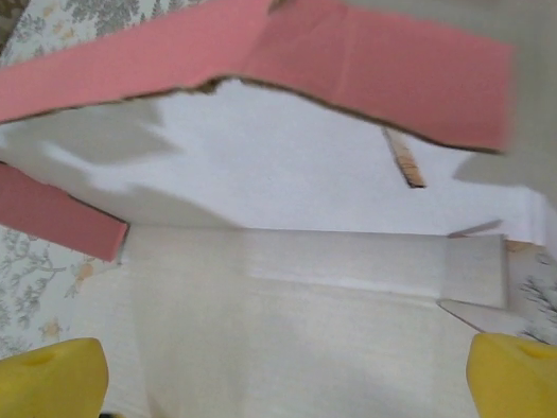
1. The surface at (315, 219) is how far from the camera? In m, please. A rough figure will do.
0.18
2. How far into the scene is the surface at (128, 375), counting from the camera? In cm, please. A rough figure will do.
23
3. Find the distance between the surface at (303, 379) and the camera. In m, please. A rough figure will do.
0.18
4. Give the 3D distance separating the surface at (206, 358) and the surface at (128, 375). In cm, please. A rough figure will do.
5
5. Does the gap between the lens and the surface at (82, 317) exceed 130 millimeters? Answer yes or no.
Yes.
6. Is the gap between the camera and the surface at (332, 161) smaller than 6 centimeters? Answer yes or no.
No.
